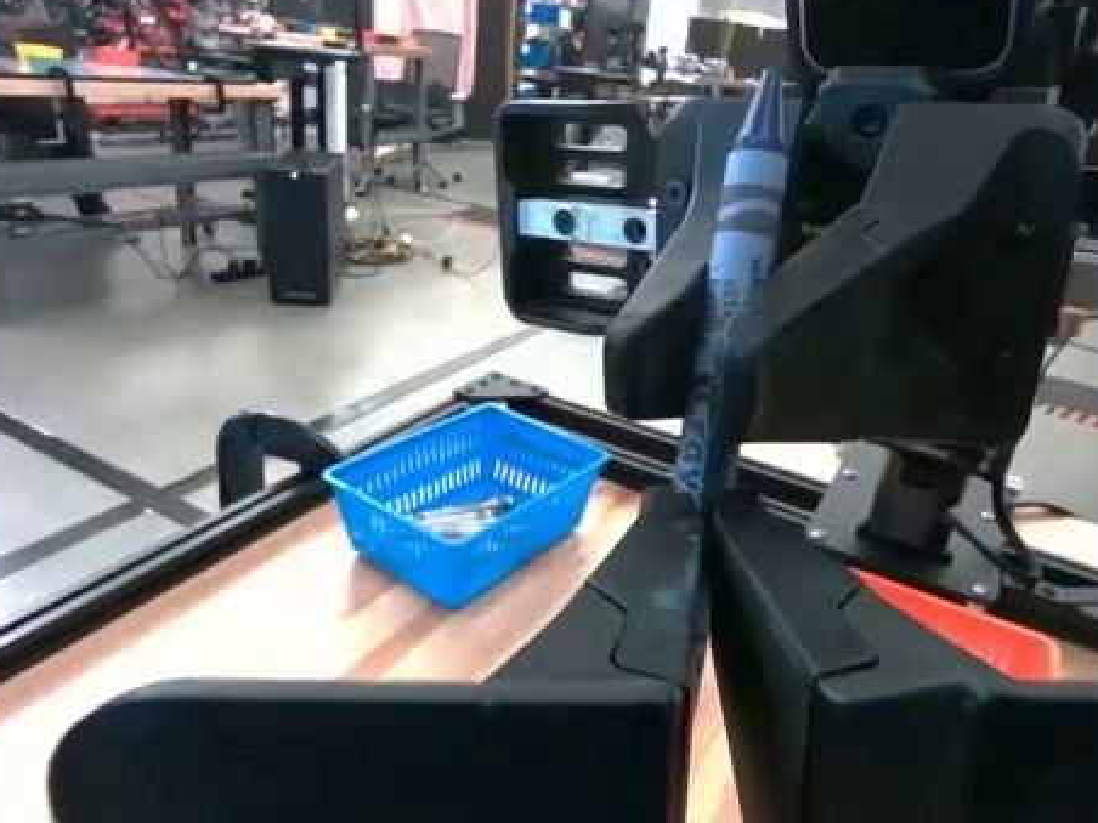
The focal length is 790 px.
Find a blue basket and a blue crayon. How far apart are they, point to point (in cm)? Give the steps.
Blue basket: pixel (489, 455), depth ~ 58.7 cm
Blue crayon: pixel (759, 156), depth ~ 11.4 cm
Gap in the image plane ~ 14.8 cm
Depth gap = 58.7 - 11.4 = 47.3 cm
Straight-line distance = sqrt(gap in the image plane**2 + depth gap**2) = sqrt(14.8**2 + 47.3**2) = 49.6 cm
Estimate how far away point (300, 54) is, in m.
3.849
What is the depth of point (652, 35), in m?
5.273
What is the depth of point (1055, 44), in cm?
15.3
